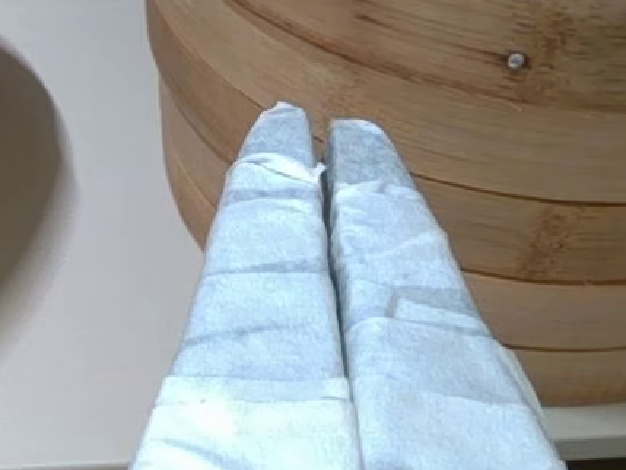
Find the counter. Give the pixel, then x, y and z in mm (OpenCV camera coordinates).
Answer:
(57, 343), at (-90, 38, 327)

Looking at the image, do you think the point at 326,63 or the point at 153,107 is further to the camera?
the point at 153,107

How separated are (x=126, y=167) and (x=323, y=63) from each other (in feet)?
0.496

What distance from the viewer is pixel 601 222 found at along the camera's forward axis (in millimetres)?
259

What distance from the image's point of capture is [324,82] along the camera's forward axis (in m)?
0.258

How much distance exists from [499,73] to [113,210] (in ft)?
0.604

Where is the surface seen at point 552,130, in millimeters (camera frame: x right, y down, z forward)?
(59, -26, 240)

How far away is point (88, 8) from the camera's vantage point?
1.471 ft

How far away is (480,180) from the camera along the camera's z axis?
0.830ft

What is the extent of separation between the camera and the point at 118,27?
440 millimetres

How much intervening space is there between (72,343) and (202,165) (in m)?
0.077

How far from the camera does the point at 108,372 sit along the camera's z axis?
1.055 ft

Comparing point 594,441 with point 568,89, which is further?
point 594,441

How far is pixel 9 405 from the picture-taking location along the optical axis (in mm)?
312

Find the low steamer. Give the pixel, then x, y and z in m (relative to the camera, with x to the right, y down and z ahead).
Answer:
(553,226), at (0.064, -0.002, 0.260)

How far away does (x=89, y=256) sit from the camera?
351 millimetres

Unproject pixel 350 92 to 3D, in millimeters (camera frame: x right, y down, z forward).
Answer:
(10, -38, 254)

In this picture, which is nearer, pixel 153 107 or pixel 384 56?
pixel 384 56

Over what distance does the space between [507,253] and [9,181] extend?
20.5 centimetres
